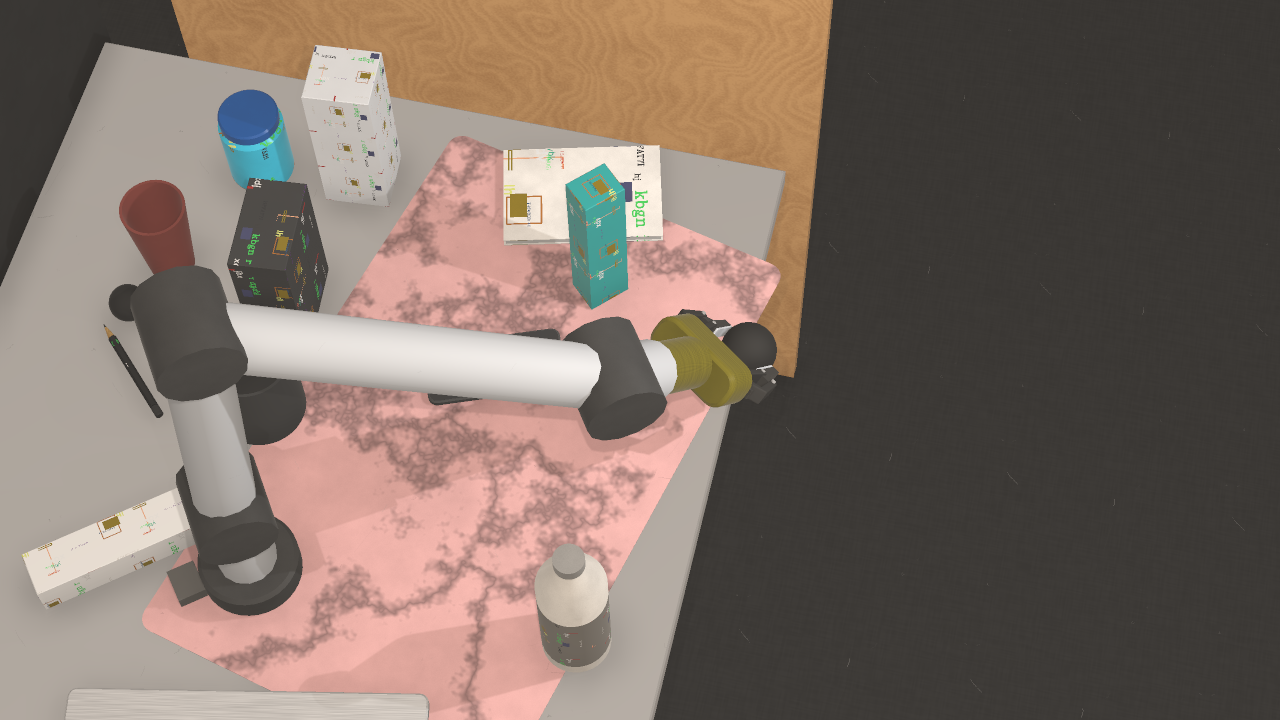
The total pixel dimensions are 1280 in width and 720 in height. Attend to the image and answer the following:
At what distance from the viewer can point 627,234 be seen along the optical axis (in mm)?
2442

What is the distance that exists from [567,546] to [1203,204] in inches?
66.77

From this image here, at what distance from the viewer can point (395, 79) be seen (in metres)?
2.86

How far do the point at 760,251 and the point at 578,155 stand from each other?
0.755 ft

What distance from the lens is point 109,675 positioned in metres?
2.22

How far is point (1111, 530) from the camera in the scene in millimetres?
3175

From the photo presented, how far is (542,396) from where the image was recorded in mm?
1990

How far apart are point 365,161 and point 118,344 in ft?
1.06

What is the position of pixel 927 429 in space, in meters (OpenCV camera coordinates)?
(0.412, 0.100, 3.254)

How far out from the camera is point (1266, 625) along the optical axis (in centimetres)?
310.4

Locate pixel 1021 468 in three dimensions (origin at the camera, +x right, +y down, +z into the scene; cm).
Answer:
(54.2, 15.4, 322.3)

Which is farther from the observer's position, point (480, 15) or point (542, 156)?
point (480, 15)

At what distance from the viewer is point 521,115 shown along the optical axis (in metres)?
2.87

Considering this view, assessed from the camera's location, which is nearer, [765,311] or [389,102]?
[389,102]

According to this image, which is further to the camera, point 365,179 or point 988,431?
point 988,431

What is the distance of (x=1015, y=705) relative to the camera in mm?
3054

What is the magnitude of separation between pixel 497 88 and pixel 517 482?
2.269 ft
